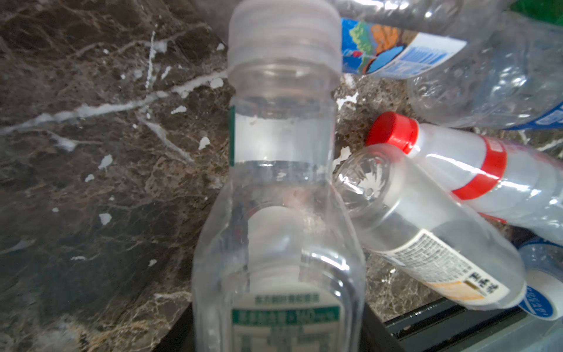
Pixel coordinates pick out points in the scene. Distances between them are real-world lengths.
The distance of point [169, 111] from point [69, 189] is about 7 centimetres.
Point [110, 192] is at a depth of 12 centimetres.
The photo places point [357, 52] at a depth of 10 centimetres.
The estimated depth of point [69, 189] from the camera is 11 centimetres.
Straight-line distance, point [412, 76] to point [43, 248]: 24 centimetres.
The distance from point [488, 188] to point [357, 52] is 12 centimetres.
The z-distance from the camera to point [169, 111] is 12 centimetres.
